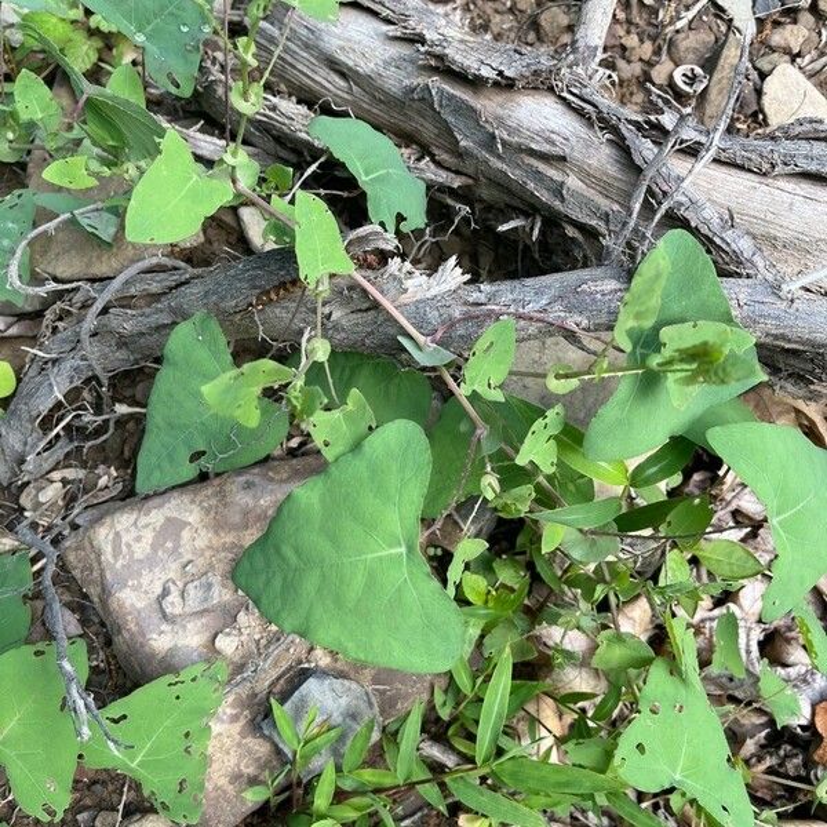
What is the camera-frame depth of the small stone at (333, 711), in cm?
34.8
